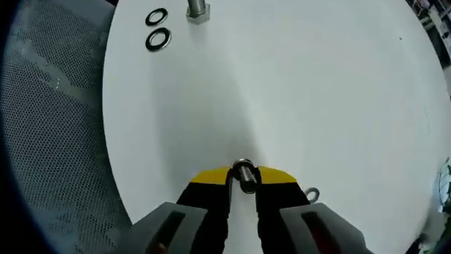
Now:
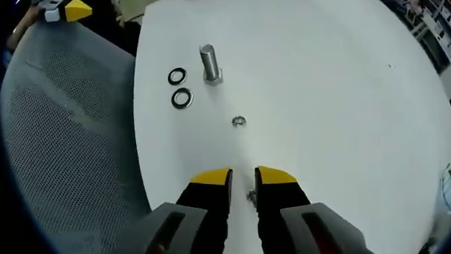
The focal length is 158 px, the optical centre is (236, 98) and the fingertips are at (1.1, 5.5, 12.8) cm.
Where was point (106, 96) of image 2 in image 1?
[84, 55]
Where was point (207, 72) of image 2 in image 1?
[191, 8]
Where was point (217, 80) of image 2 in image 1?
[203, 16]
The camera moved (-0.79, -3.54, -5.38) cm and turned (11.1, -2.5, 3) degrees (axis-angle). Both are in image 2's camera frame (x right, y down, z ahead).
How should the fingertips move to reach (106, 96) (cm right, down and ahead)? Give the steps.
Match in image 1: (84, 55)
Lens distortion: too large to triangulate
Depth by eye: about 20.8 cm
Right of the camera: about -23.0 cm
Down from the camera: about -0.4 cm
From the fingertips = (right, down, depth) - fingertips = (-23.0, -0.4, 20.8) - (1.1, 5.5, 12.8) = (-24.1, -5.9, 8.0) cm
If I closed now, would that point be between the fingertips? no
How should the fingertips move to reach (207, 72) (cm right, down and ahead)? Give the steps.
Match in image 1: (191, 8)
Lens distortion: too large to triangulate
Depth by eye: about 23.3 cm
Right of the camera: about -4.4 cm
Down from the camera: about -4.0 cm
From the fingertips = (right, down, depth) - fingertips = (-4.4, -4.0, 23.3) - (1.1, 5.5, 12.8) = (-5.5, -9.5, 10.5) cm
If I closed now, would that point be between the fingertips? no
